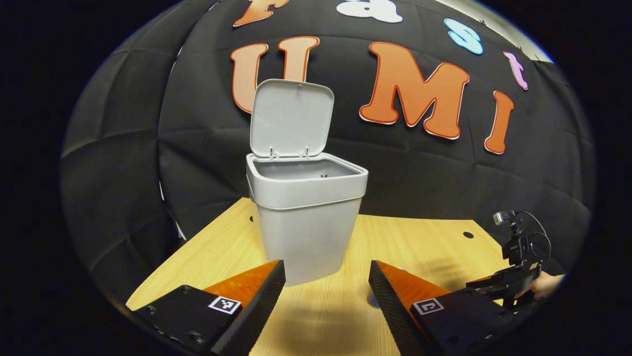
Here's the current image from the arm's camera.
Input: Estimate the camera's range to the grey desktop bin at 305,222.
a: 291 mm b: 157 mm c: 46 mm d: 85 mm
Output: a
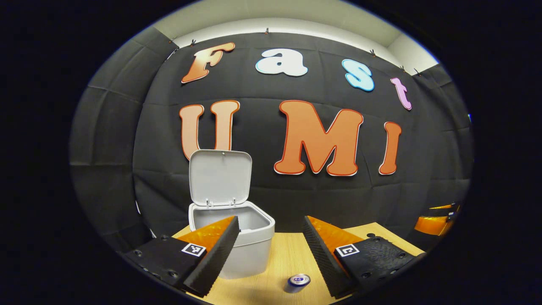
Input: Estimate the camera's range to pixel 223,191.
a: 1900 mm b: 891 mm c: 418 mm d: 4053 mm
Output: c
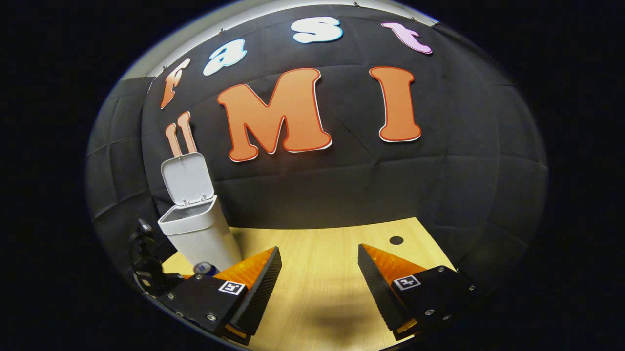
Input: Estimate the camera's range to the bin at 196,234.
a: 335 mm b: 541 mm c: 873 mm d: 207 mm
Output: a
